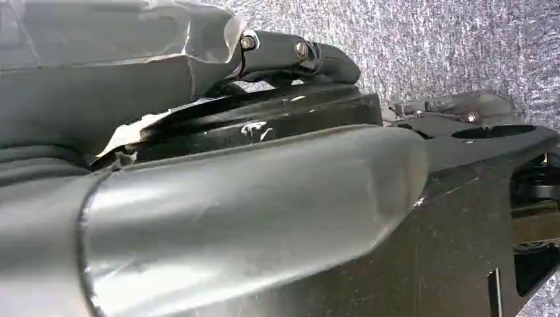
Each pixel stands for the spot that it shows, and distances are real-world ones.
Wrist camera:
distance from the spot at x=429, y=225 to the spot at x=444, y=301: 1.4in.
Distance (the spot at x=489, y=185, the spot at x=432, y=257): 1.8in.
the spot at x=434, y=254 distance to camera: 4.4in.
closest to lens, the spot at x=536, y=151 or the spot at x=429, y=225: The spot at x=429, y=225.
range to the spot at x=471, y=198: 4.7in.
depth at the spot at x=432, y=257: 4.3in.
